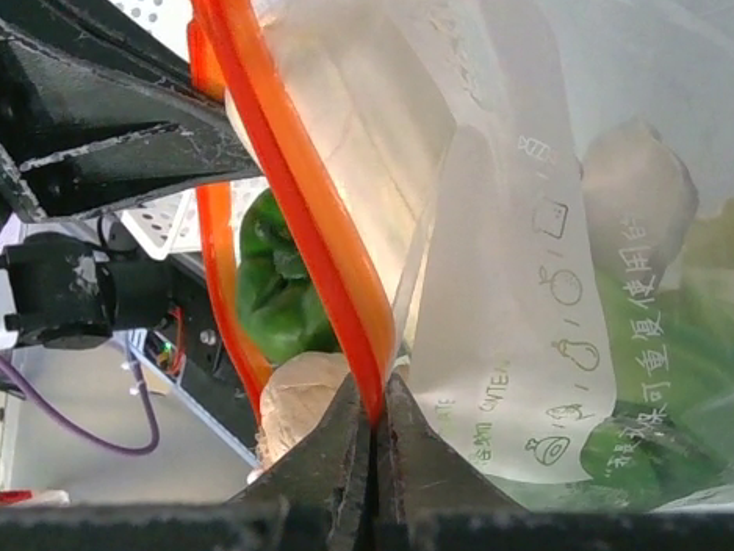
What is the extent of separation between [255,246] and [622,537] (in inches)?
7.65

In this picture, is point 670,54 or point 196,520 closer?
point 196,520

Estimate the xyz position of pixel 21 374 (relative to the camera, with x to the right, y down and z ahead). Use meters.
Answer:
(-0.427, 0.123, 0.829)

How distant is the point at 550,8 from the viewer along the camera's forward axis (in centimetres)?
37.3

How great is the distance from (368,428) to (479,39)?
11.5cm

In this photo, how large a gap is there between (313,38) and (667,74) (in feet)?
0.79

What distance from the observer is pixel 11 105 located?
0.20 metres

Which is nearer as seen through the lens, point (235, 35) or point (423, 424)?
point (423, 424)

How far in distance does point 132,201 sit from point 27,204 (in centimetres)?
3.2

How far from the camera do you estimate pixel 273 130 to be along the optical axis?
133mm

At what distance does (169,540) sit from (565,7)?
388 millimetres

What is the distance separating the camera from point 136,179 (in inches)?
8.90

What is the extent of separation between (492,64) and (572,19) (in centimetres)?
22.0

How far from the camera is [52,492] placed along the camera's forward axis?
799 mm

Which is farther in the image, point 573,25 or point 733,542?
point 573,25

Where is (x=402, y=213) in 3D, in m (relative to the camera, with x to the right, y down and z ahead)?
(0.009, -0.015, 0.163)

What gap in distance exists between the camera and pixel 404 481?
0.271 feet

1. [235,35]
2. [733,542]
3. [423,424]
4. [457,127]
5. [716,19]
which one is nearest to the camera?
[733,542]

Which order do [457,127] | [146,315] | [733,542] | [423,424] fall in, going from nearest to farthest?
1. [733,542]
2. [423,424]
3. [457,127]
4. [146,315]

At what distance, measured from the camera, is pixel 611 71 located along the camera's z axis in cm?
35.4

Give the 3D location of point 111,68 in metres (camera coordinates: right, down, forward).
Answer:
(-0.072, -0.058, 0.193)

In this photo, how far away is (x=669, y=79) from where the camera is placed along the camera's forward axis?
1.103ft

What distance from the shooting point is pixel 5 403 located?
0.89 m
